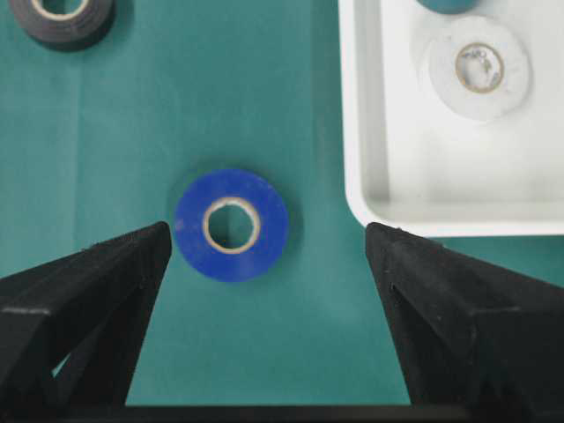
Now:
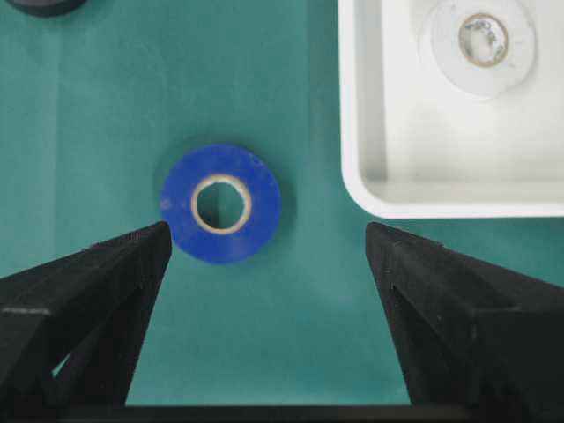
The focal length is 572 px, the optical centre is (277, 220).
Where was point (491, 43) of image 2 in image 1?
[487, 71]
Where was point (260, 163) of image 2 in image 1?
[268, 186]
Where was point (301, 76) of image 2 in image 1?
[307, 104]
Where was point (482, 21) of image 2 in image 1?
[478, 50]
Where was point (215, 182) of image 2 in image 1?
[225, 205]
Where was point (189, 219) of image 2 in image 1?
[200, 240]
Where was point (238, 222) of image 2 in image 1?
[247, 242]
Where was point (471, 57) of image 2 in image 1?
[468, 84]
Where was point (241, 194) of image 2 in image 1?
[250, 215]
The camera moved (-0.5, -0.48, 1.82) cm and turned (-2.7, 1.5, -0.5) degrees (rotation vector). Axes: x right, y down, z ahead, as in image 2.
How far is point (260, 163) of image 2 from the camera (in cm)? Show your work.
Same point in image 1: (268, 186)
Lens distortion: small
Without the rotation = (268, 186) rotated by (2.7, -1.5, 0.5) degrees = (253, 159)
Shift in x = 253 − 260 = -7 px, too small to triangulate
Depth ≈ 35.9 cm
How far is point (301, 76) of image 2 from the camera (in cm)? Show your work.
Same point in image 1: (307, 104)
Lens distortion: small
Without the rotation = (307, 104) rotated by (2.7, -1.5, 0.5) degrees = (293, 76)
Shift in x = 293 − 301 = -8 px, too small to triangulate
Depth ≈ 38.0 cm
